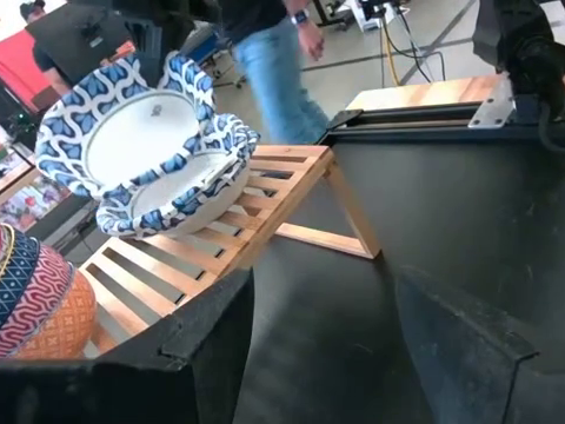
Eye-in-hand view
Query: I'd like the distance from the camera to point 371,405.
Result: Estimated at 0.357 meters.
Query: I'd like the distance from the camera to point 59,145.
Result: Estimated at 0.397 meters.
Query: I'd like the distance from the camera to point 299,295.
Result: Estimated at 0.511 meters.
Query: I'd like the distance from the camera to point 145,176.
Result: Estimated at 0.340 meters.
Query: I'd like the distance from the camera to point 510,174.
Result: Estimated at 0.476 meters.
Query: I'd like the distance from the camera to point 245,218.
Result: Estimated at 0.380 meters.
